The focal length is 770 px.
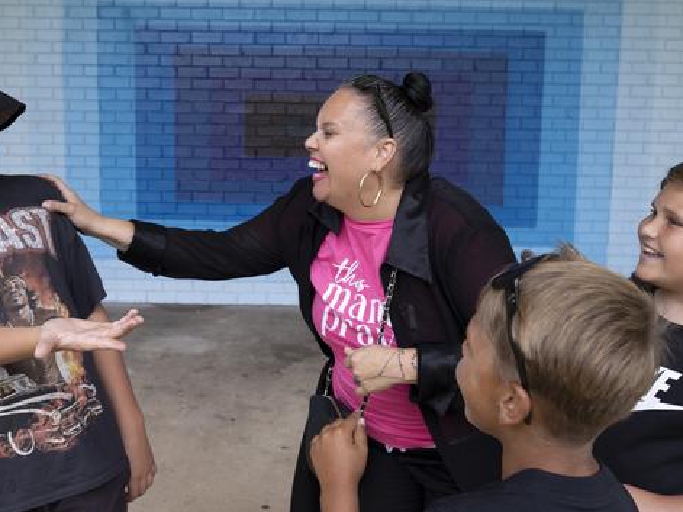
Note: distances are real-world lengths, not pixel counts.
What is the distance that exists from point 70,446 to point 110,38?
18.0 ft

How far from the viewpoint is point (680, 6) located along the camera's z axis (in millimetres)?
6535

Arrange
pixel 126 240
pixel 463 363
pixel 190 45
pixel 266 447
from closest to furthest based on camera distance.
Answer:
pixel 463 363 < pixel 126 240 < pixel 266 447 < pixel 190 45

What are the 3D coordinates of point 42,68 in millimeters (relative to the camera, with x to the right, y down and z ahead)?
(-2533, -1586, 6456)

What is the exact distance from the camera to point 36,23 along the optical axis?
21.0 feet

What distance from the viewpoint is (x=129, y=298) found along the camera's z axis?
683 centimetres

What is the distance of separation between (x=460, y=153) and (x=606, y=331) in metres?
5.79

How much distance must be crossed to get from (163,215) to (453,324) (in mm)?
5270

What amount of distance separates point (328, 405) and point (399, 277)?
36 cm

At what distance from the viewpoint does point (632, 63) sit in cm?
659

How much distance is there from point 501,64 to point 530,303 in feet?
19.2

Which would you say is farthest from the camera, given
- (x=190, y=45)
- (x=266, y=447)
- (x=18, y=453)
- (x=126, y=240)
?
(x=190, y=45)

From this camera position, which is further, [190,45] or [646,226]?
[190,45]

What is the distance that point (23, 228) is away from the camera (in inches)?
66.9

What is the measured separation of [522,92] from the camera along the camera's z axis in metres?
6.63

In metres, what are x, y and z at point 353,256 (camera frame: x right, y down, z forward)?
(0.03, 0.00, 1.94)

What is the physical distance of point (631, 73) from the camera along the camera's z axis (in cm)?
661

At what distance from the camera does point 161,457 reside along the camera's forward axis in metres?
3.73

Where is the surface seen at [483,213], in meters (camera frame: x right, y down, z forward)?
(0.34, -0.10, 1.83)

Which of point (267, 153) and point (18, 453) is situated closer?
point (18, 453)

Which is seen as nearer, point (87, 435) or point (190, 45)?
point (87, 435)

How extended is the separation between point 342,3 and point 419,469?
5333mm

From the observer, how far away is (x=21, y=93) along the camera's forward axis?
648cm
